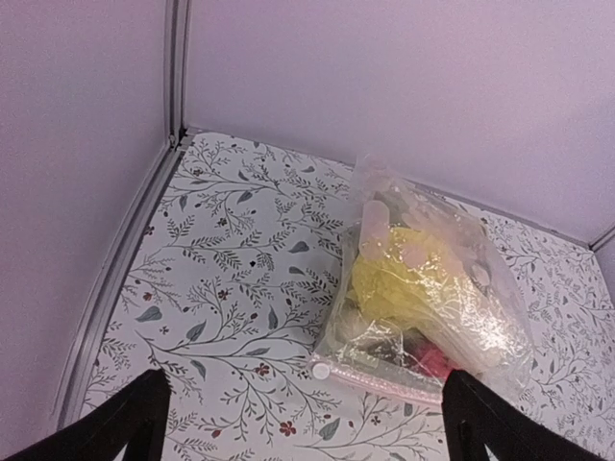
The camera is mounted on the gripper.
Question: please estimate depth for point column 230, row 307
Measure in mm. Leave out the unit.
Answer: 394

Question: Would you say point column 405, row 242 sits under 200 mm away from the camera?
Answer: no

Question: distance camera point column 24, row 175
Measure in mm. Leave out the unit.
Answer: 207

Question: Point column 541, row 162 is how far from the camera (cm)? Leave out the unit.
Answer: 56

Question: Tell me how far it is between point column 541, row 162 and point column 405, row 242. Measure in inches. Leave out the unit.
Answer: 20

